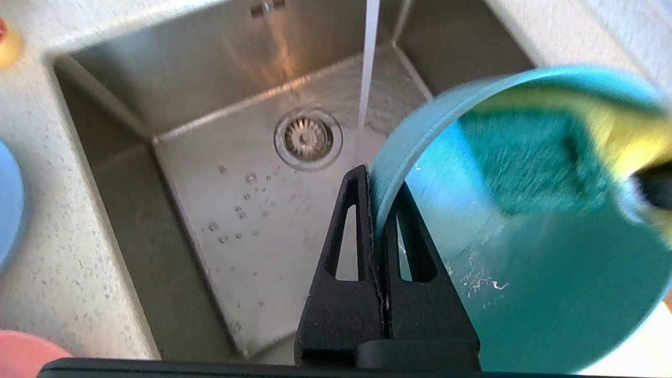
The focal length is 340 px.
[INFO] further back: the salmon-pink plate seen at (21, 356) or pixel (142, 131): pixel (142, 131)
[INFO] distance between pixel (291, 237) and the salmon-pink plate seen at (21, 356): 0.340 m
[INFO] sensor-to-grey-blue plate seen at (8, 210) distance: 0.289 m
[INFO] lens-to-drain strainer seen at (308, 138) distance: 0.605 m
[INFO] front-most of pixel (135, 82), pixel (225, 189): pixel (135, 82)
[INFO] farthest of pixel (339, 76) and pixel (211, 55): pixel (339, 76)
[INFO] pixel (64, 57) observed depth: 0.372 m
